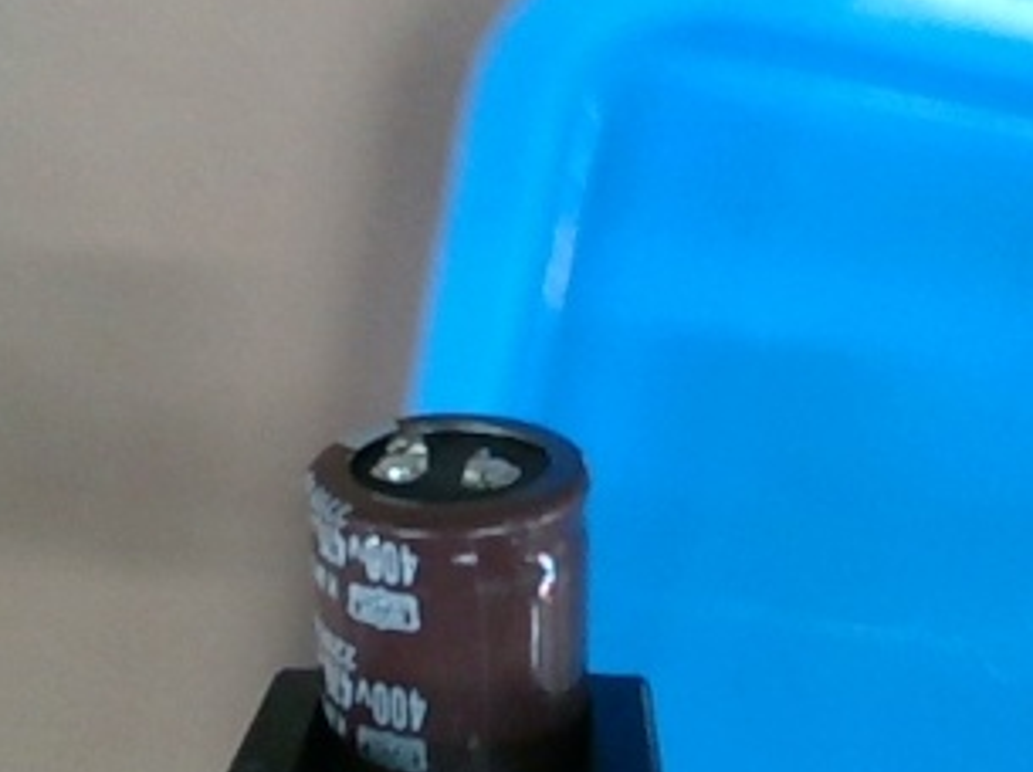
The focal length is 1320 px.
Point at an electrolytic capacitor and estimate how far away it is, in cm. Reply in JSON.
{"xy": [435, 702], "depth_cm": 13.4}
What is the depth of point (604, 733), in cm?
14.5
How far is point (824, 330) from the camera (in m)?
0.25
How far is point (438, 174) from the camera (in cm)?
24.4
